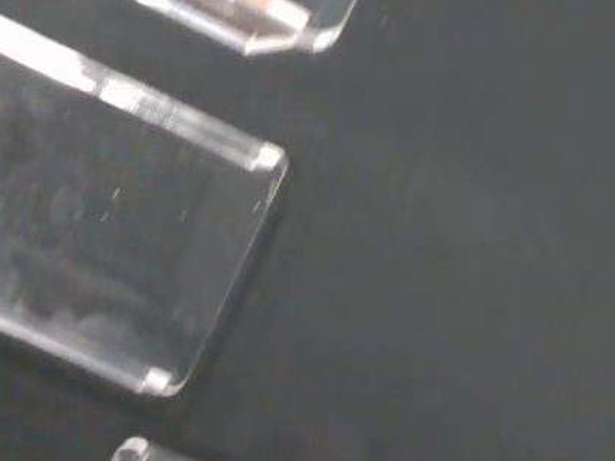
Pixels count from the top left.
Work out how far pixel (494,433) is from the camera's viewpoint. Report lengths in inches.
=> 12.5 inches
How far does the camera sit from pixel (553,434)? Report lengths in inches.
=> 12.7 inches
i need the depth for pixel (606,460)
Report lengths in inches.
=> 12.8 inches
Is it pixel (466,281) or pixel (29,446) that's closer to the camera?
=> Pixel (29,446)
